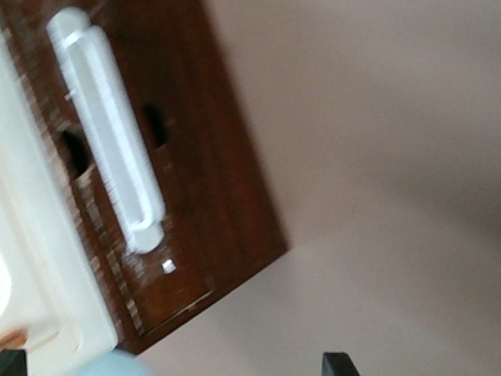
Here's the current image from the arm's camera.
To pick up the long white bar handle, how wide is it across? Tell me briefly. Approximately 43 mm.
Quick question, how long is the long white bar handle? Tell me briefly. Approximately 211 mm.
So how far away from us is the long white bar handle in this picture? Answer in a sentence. I'd estimate 413 mm.
